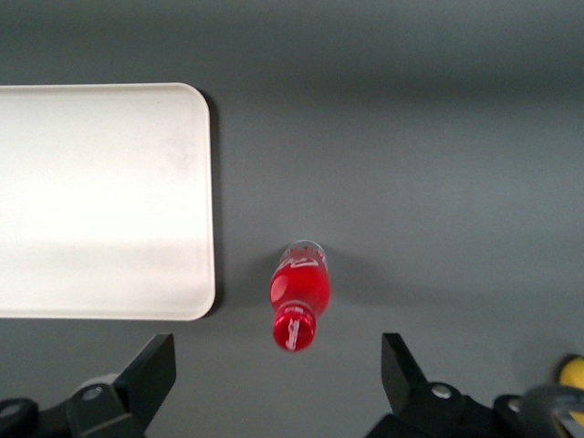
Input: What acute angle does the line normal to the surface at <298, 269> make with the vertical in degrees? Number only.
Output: 82
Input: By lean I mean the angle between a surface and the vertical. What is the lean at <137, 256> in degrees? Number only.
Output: 89
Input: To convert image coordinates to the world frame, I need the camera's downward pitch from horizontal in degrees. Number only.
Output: 83
